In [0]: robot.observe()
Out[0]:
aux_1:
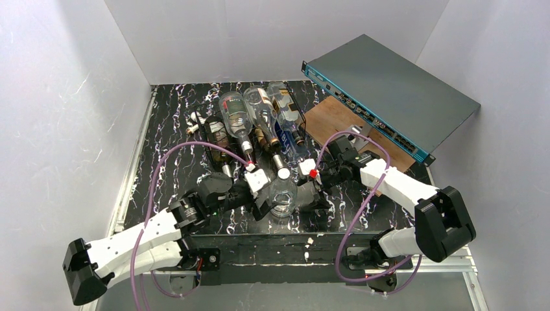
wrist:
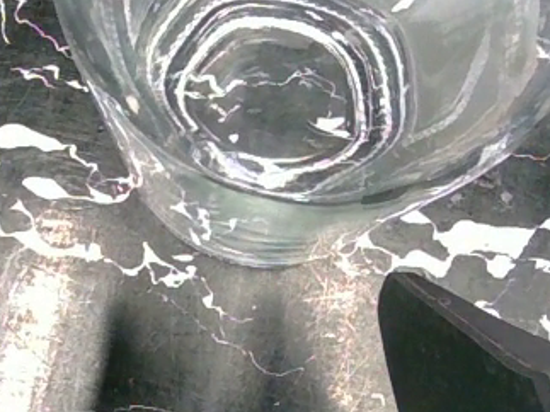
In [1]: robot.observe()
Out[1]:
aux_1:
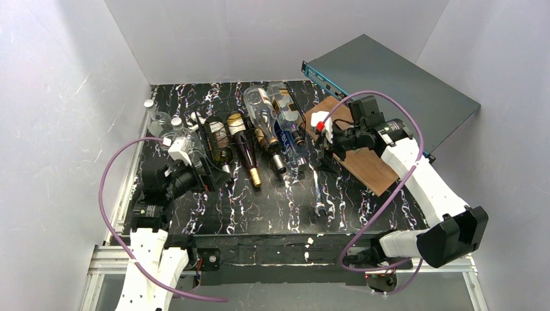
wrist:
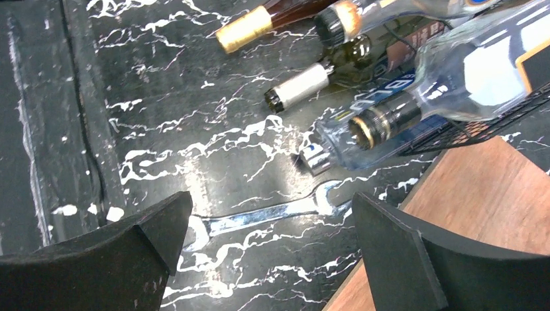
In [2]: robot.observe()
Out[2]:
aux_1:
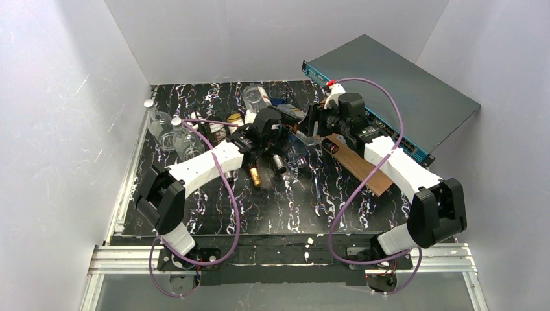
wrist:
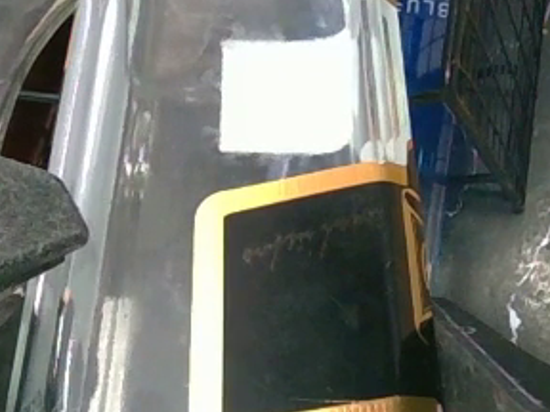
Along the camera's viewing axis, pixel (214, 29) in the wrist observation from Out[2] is 148 mm out.
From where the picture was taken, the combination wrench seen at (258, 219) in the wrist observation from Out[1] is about 363 mm away.
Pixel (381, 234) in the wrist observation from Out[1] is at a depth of 108 mm.
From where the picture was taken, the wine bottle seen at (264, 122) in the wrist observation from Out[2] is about 138 mm away.
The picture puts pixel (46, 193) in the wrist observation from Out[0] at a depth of 240 mm.
